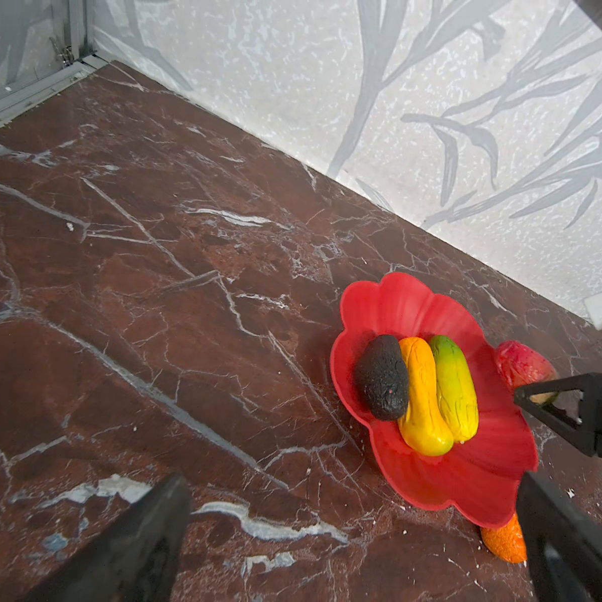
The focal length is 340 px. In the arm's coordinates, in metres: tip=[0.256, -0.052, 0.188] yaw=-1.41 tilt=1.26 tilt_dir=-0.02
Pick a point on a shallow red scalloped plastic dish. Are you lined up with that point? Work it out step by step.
Shallow red scalloped plastic dish: pixel (472, 479)
Where the gripper would land, going straight down: (203, 574)
Error right in the image ≈ 0.227 m
Error up in the image ≈ 0.075 m
Image right, in the arm's axes = (cos(yaw), sin(yaw)) = (cos(-1.41), sin(-1.41)) = (0.160, -0.987)
Image up, in the arm's axes = (-sin(yaw), cos(yaw)) = (0.987, 0.160)
Move = error right × image right + error up × image up = 0.227 × (0.160, -0.987) + 0.075 × (0.987, 0.160) = (0.110, -0.212) m
Target = tip + move = (0.256, -0.052) + (0.110, -0.212) = (0.366, -0.264) m
Distance to move = √(0.110² + (-0.212)²) = 0.239 m
Lined up (within 0.02 m)? 0.239 ≥ 0.02, so no
